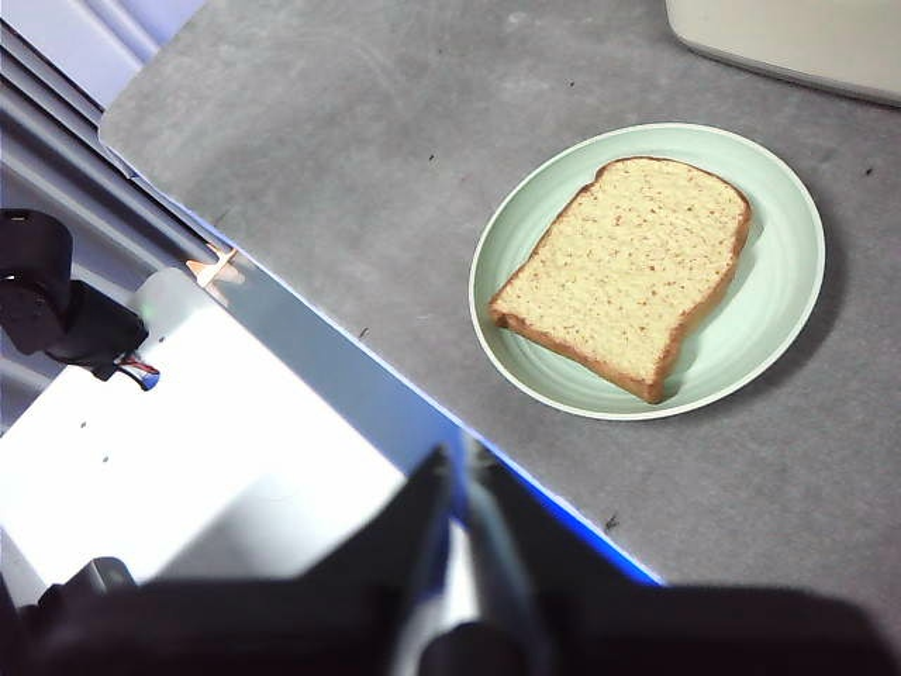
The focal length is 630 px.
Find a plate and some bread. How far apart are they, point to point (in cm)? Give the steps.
Plate: pixel (752, 327), depth ≈ 34.4 cm
Bread: pixel (637, 259), depth ≈ 36.8 cm
Gap in the image plane ≈ 6.8 cm
Depth gap = 36.8 − 34.4 = 2.4 cm
Total distance = √(gap in the image plane² + depth gap²) = √(6.8² + 2.4²) = 7.2 cm
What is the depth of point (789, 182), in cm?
35.1
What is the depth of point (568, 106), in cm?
47.1
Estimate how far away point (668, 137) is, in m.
0.407
